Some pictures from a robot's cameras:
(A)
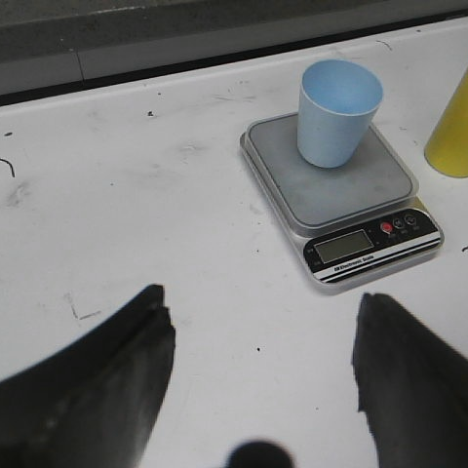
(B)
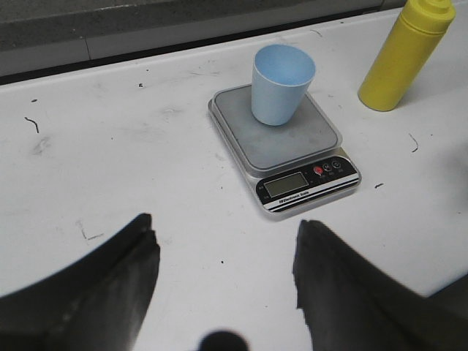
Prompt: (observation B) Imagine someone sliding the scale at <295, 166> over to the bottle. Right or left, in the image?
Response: right

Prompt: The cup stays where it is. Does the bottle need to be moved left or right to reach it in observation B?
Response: left

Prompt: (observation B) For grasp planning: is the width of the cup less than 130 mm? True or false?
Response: true

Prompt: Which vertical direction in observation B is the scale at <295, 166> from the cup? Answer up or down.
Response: down

